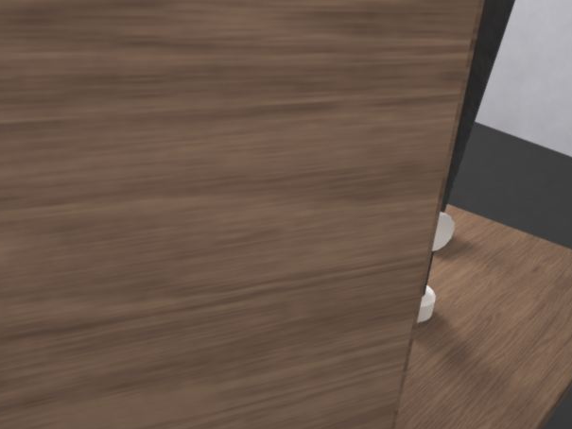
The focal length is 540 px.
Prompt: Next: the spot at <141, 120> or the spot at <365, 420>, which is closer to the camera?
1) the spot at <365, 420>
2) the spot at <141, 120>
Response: 2

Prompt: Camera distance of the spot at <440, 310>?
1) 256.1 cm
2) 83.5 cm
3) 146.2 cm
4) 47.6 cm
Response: 2

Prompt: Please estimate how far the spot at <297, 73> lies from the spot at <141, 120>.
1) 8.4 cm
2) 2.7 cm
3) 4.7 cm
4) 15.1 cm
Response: 1

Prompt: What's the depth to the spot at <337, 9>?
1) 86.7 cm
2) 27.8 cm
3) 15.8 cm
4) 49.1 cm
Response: 2

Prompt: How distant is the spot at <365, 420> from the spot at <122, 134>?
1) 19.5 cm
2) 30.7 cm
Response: 2

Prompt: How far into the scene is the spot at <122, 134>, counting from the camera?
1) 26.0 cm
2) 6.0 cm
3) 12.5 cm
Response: 1

